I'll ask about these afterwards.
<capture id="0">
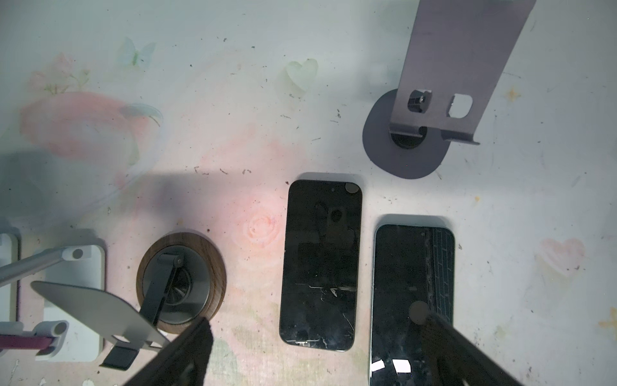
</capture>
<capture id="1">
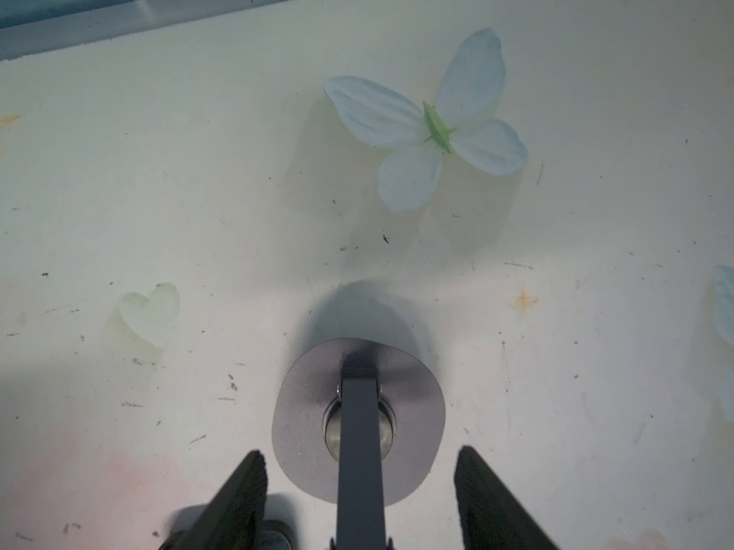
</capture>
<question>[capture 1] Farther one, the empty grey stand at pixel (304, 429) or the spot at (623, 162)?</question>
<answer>the spot at (623, 162)</answer>
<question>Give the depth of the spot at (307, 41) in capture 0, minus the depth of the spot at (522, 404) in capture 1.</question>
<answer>5.9 cm</answer>
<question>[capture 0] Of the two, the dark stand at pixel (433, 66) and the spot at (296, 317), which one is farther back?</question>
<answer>the spot at (296, 317)</answer>
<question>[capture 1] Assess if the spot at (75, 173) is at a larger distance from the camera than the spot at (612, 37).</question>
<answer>no</answer>
